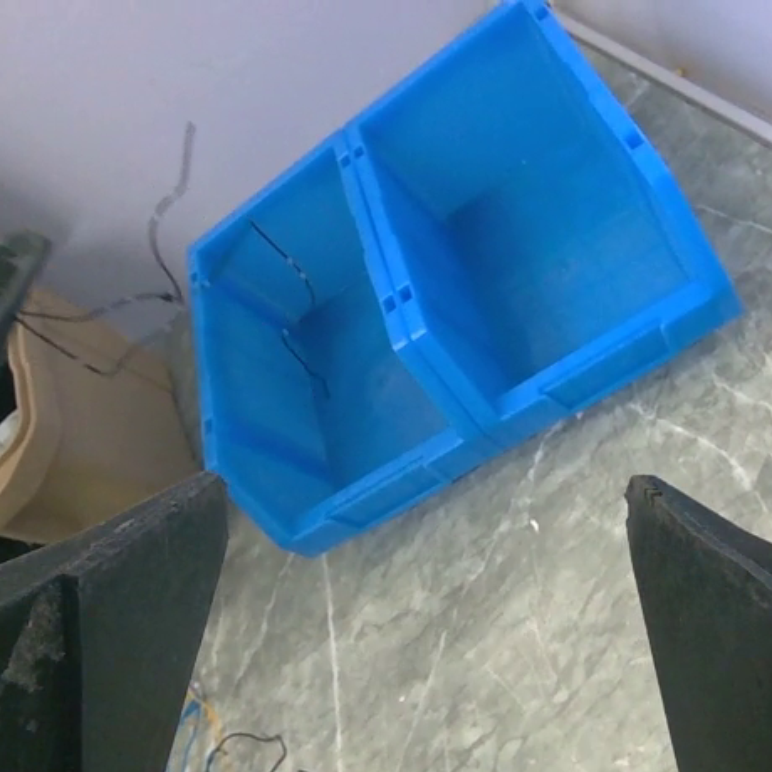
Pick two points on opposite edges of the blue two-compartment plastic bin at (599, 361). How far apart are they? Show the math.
Real size ≈ 29.8 cm
Edges: (210, 430), (646, 140)
Apparent size = √((646 − 210)² + (430 − 140)²) = 524 px
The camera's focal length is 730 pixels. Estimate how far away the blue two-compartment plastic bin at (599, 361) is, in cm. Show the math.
Distance = focal length × real size / apparent size = 730 × 29.8 / 524 = 41.5 cm
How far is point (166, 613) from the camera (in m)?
0.119
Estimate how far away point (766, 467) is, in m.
0.376
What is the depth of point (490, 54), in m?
0.477
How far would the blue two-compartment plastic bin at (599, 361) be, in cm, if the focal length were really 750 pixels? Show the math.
Distance = focal length × real size / apparent size = 750 × 29.8 / 524 = 42.7 cm
